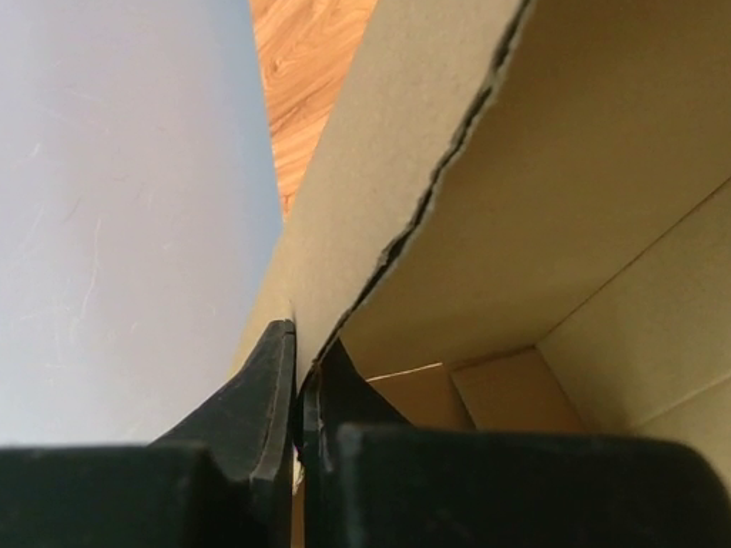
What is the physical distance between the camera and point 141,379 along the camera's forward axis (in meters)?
0.582

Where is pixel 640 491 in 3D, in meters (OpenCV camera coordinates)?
(0.014, 0.012, 0.034)

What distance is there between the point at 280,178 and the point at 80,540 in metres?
0.575

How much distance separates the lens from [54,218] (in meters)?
0.541

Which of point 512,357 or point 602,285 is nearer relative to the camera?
point 602,285

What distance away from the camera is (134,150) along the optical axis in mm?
576

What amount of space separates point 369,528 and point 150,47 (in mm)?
637

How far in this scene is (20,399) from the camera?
528 millimetres

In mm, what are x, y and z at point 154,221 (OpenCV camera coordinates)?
(-209, -52, 586)

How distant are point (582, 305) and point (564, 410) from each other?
5.5cm

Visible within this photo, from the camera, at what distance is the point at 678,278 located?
0.264 metres

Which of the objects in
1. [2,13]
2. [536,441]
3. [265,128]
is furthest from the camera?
[265,128]

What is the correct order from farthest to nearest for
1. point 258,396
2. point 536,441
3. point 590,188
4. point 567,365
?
point 567,365 → point 590,188 → point 258,396 → point 536,441

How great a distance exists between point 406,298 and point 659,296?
12.0 cm

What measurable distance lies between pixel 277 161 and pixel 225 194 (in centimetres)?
7.3

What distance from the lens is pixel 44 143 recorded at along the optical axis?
53.6 cm

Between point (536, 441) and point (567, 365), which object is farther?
point (567, 365)

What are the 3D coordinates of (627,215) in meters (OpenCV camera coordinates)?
(0.094, -0.021, 0.231)

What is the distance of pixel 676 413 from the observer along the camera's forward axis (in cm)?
27.5

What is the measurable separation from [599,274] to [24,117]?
504 millimetres

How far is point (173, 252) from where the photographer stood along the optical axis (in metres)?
0.596

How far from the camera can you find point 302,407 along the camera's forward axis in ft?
0.311

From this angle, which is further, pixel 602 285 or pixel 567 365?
pixel 567 365
